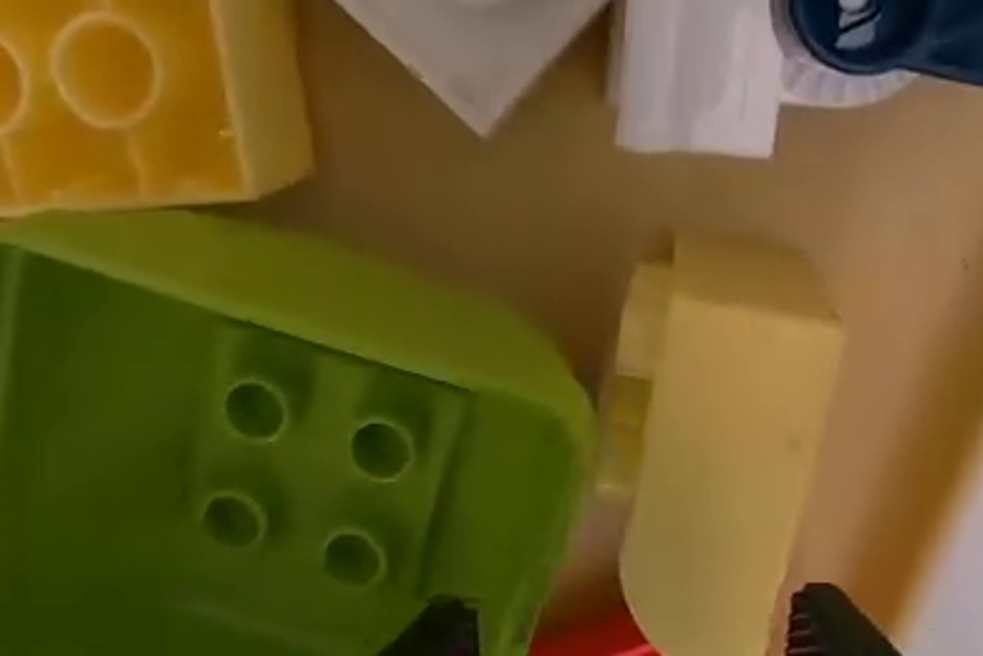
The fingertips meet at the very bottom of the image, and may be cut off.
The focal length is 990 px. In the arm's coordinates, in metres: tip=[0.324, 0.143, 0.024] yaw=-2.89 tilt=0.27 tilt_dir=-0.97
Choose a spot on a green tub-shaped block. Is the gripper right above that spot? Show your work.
Green tub-shaped block: pixel (185, 508)
Spot straight below the gripper: (651, 552)
Error right in the image ≈ -0.062 m
Error up in the image ≈ -0.002 m
Image right, in the arm's axes = (cos(yaw), sin(yaw)) = (cos(-2.89), sin(-2.89)) = (-0.969, -0.249)
Image up, in the arm's axes = (-sin(yaw), cos(yaw)) = (0.249, -0.969)
Move = error right · image right + error up · image up = -0.062 · (-0.969, -0.249) + (-0.002) · (0.249, -0.969) = (0.060, 0.017) m
Target = tip + move = (0.324, 0.143) + (0.060, 0.017) = (0.384, 0.160) m
Distance to move = √(0.060² + 0.017²) = 0.062 m
Lined up (within 0.02 m)? 0.062 ≥ 0.02, so no
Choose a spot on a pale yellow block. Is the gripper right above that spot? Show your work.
Pale yellow block: pixel (734, 430)
Spot straight below the gripper: (651, 552)
Error right in the image ≈ 0.009 m
Error up in the image ≈ 0.015 m
Image right, in the arm's axes = (cos(yaw), sin(yaw)) = (cos(-2.89), sin(-2.89)) = (-0.969, -0.249)
Image up, in the arm's axes = (-sin(yaw), cos(yaw)) = (0.249, -0.969)
Move = error right · image right + error up · image up = 0.009 · (-0.969, -0.249) + 0.015 · (0.249, -0.969) = (-0.005, -0.017) m
Target = tip + move = (0.324, 0.143) + (-0.005, -0.017) = (0.319, 0.126) m
Distance to move = √((-0.005)² + (-0.017)²) = 0.018 m
Lined up (within 0.02 m)? 0.018 < 0.02, so yes
